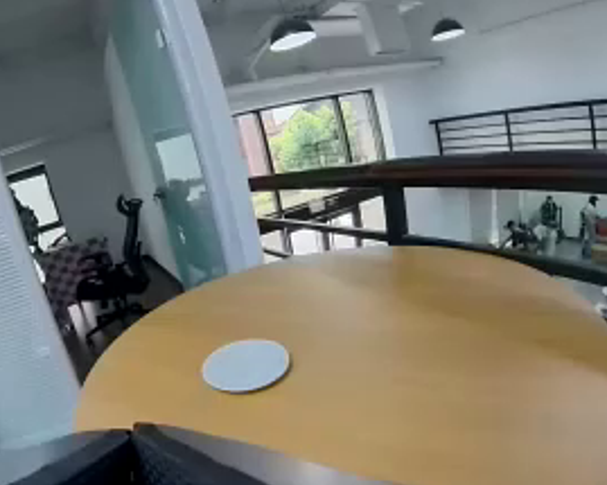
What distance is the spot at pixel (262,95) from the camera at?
4841 mm
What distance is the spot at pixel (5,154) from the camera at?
2857 mm
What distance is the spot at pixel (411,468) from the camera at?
369 mm
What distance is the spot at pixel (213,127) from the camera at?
1491 mm
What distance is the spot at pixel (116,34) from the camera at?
1888 mm
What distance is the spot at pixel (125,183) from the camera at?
3906 mm
